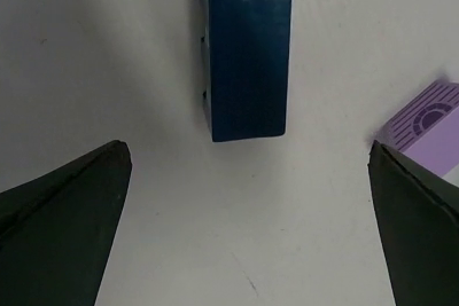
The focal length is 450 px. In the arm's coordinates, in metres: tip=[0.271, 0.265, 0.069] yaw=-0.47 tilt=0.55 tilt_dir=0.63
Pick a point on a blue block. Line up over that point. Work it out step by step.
Blue block: pixel (244, 60)
Spot straight below the gripper: (232, 119)
Error right in the image ≈ 0.005 m
Error up in the image ≈ 0.025 m
Image right, in the arm's axes = (cos(yaw), sin(yaw)) = (cos(-0.47), sin(-0.47)) = (0.892, -0.453)
Image up, in the arm's axes = (-sin(yaw), cos(yaw)) = (0.453, 0.892)
Move = error right × image right + error up × image up = 0.005 × (0.892, -0.453) + 0.025 × (0.453, 0.892) = (0.016, 0.020) m
Target = tip + move = (0.271, 0.265) + (0.016, 0.020) = (0.287, 0.285) m
Distance to move = √(0.016² + 0.020²) = 0.026 m
Lined up to begin with (within 0.02 m)? 0.026 ≥ 0.02, so no
